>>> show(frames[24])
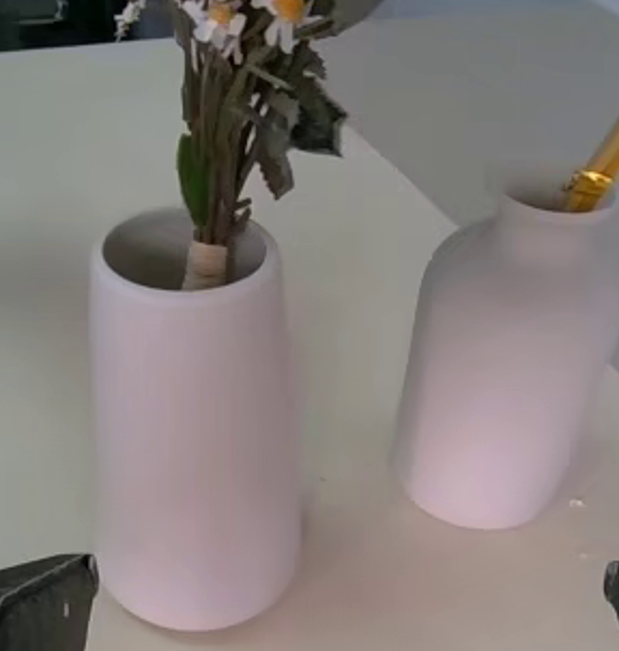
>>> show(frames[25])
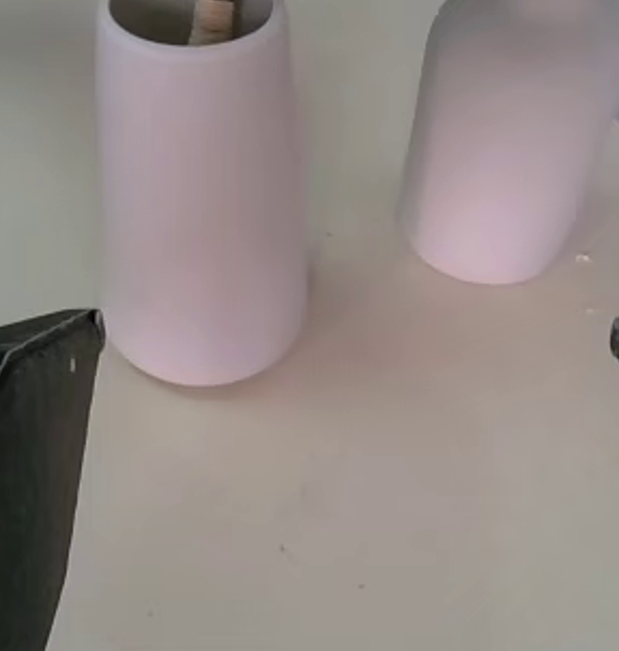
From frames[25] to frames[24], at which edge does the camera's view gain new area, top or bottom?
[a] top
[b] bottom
a

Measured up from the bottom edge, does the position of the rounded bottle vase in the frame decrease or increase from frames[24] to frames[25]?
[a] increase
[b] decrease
a

